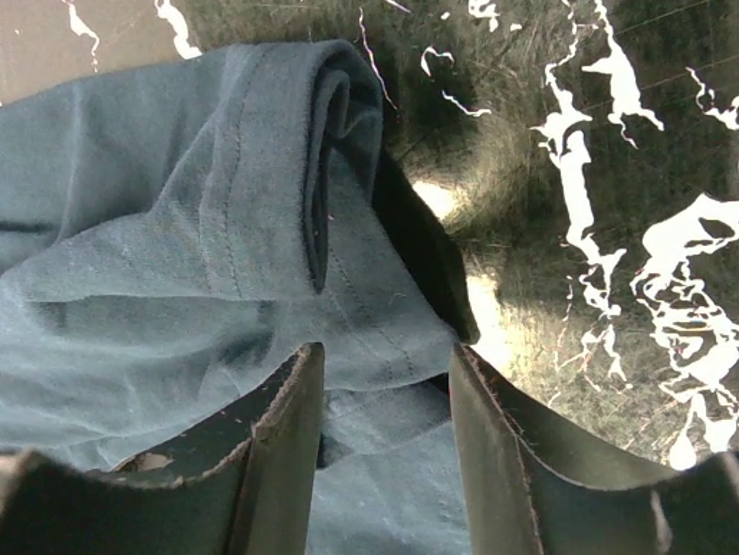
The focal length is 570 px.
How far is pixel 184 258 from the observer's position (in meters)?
0.123

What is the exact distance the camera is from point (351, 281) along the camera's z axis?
156mm

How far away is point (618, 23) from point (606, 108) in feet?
0.060

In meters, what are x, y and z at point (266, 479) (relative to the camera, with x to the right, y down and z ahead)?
(-0.015, 0.030, 0.085)

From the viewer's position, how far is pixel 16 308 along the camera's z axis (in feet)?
0.518

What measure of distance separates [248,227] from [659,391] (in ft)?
0.388

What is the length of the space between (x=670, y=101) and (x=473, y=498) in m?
0.097

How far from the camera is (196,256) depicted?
122 millimetres

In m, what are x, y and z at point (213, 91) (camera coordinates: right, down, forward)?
(-0.045, -0.054, 0.166)

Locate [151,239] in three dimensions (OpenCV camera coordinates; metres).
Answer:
(-0.047, -0.008, 0.124)

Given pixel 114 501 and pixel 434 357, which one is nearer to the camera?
pixel 114 501

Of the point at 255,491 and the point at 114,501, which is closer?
the point at 114,501

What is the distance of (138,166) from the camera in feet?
0.615

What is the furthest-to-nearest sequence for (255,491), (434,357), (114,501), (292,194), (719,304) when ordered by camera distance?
(434,357), (719,304), (292,194), (255,491), (114,501)

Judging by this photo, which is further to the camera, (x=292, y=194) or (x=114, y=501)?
(x=292, y=194)

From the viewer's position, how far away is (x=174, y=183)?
12.3cm

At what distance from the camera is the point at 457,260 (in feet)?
0.535

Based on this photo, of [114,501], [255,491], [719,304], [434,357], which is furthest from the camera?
[434,357]

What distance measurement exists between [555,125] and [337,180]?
5.6cm

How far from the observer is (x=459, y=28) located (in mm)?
138

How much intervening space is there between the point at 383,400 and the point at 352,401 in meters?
0.011

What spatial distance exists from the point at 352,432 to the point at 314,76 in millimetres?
118

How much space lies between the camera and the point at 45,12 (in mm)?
193
